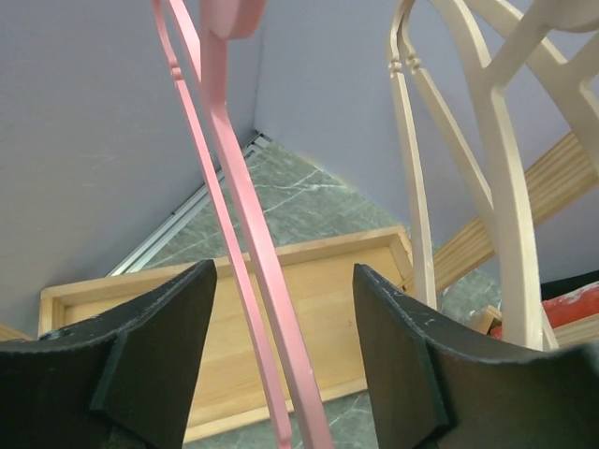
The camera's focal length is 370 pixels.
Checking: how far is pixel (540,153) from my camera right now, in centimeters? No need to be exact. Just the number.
48
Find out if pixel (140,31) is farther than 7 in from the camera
yes
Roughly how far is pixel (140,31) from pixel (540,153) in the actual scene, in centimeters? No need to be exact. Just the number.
51
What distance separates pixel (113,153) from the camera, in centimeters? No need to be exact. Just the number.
47
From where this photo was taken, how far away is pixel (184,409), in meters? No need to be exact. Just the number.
0.11
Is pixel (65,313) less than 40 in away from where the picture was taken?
yes
